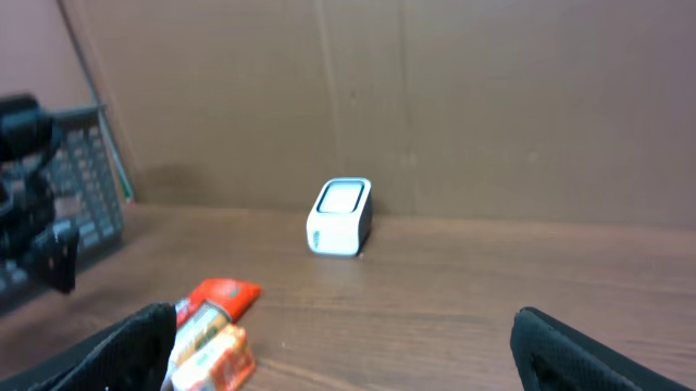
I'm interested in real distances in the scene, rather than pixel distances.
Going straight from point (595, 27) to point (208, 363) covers 24 in.
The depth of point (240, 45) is 27 in.
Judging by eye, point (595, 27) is 18 in from the camera.
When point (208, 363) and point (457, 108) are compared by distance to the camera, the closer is point (208, 363).
